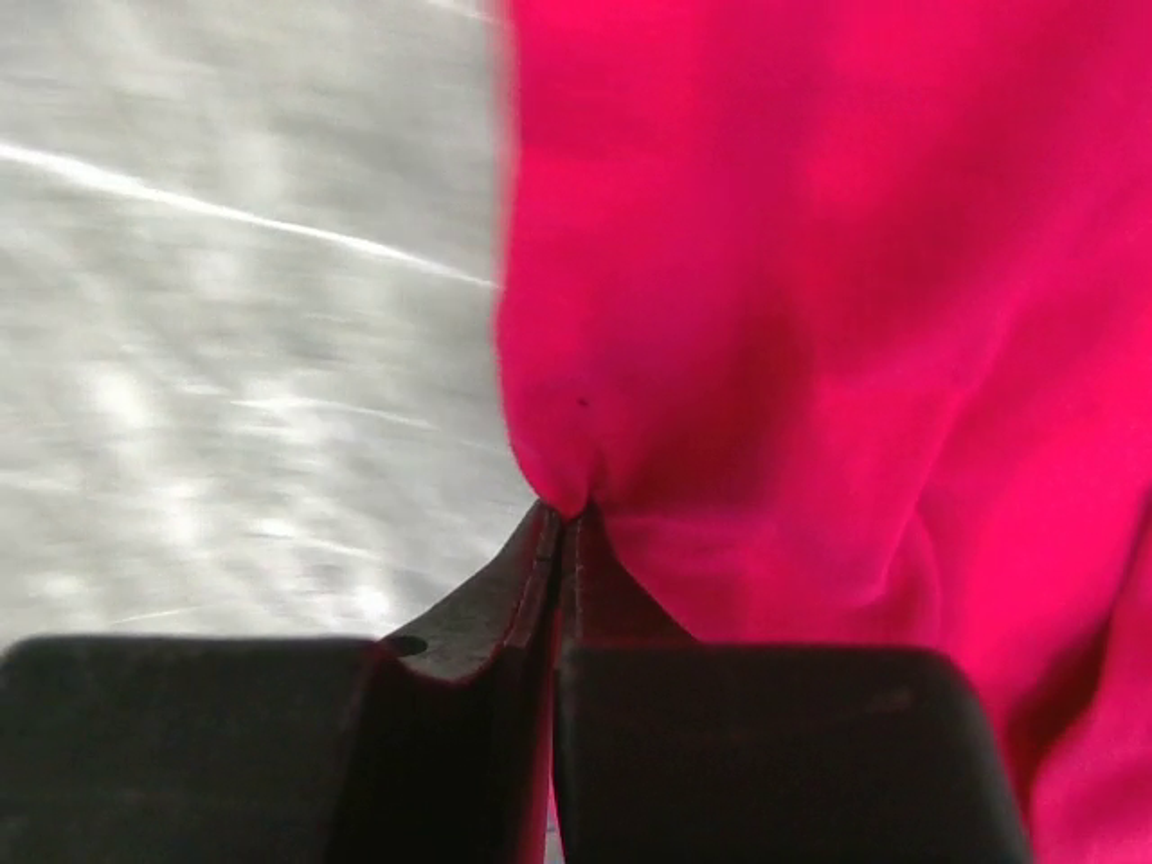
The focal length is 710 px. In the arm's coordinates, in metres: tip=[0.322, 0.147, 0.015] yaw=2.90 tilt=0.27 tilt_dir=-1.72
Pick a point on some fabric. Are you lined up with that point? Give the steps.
Fabric: pixel (825, 315)
Spot straight below the gripper: (565, 511)
Error right in the picture ~ 0.045 m
Error up in the picture ~ 0.048 m
Picture right, in the arm's axes = (cos(yaw), sin(yaw)) = (cos(2.90), sin(2.90)) = (-0.971, 0.239)
Picture up, in the arm's axes = (-sin(yaw), cos(yaw)) = (-0.239, -0.971)
Move = error right * picture right + error up * picture up = 0.045 * (-0.971, 0.239) + 0.048 * (-0.239, -0.971) = (-0.055, -0.036) m
Goal = tip + move = (0.322, 0.147) + (-0.055, -0.036) = (0.267, 0.111) m
Length of the move = sqrt((-0.055)**2 + (-0.036)**2) = 0.066 m
Lined up (within 0.02 m)? 0.066 >= 0.02, so no
